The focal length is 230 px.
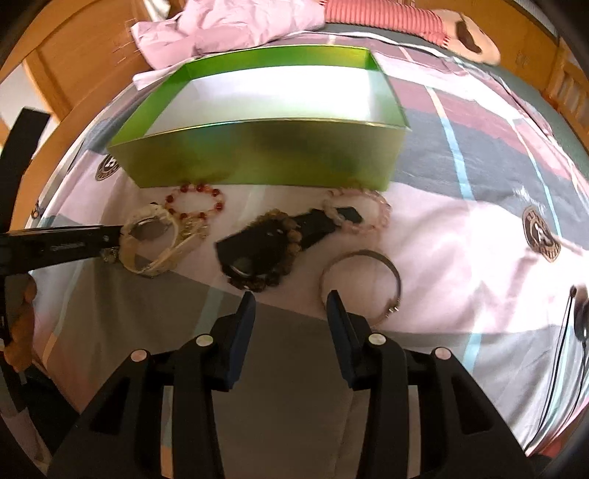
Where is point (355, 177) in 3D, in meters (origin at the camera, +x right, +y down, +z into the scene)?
(0.053, -0.051, 0.175)

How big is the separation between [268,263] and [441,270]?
13.3 centimetres

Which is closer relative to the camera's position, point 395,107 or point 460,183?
point 395,107

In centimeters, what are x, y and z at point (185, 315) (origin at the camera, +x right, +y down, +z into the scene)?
(-8.1, 5.7, 15.4)

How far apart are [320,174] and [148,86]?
0.441 m

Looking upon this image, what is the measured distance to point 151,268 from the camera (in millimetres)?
165

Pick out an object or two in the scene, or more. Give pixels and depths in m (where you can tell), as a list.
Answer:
- open green box (257, 155): 0.166 m
- metal bangle (363, 279)
- cream watch (151, 240): 0.187 m
- striped soft toy (405, 18)
- red bead bracelet (194, 200)
- pink bead bracelet (355, 213)

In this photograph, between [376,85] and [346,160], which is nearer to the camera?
[346,160]

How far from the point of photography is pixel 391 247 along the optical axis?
0.533 ft

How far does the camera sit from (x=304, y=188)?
0.194 metres

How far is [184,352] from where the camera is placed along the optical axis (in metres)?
0.067

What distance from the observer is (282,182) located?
0.194 m

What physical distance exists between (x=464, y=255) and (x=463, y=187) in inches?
3.14

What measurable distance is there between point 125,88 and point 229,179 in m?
0.569

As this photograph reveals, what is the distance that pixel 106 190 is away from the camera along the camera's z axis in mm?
232

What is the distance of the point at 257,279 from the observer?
15.0cm

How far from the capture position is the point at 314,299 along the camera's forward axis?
152mm

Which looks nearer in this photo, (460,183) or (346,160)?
(346,160)
